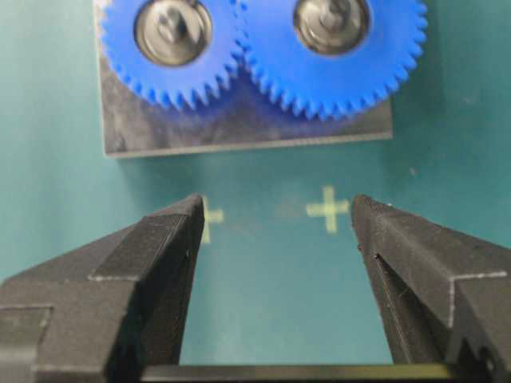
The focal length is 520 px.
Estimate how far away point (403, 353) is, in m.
0.122
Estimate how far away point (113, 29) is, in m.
0.227
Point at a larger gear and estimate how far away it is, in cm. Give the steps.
Pixel: (327, 81)
Edge pixels: (246, 59), (415, 59)
Apparent span = 415 − 246 = 169 px
Real span ≈ 7.5 cm
Depth = focal length × real span ÷ apparent span = 520 × 7.5 ÷ 169 = 23.1 cm
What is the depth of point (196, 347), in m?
0.292
